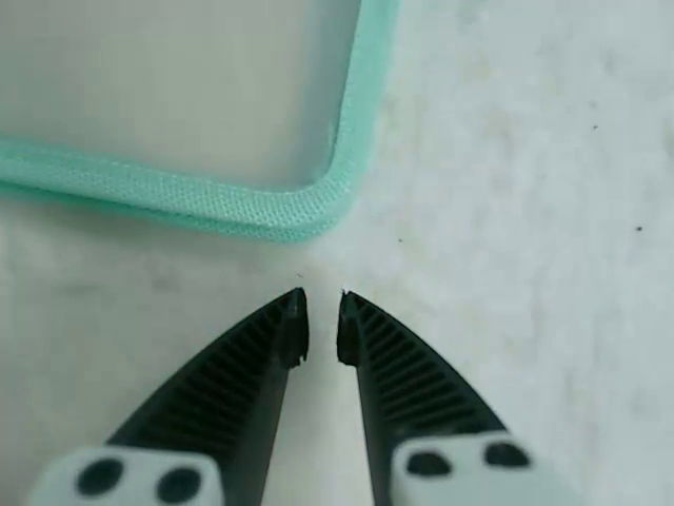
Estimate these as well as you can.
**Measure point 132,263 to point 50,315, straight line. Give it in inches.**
1.2 in

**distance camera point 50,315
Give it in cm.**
15.5 cm

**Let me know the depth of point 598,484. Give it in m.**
0.180 m

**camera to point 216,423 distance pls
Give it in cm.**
9.0 cm

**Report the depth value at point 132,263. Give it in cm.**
16.0 cm

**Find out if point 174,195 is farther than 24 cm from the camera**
no

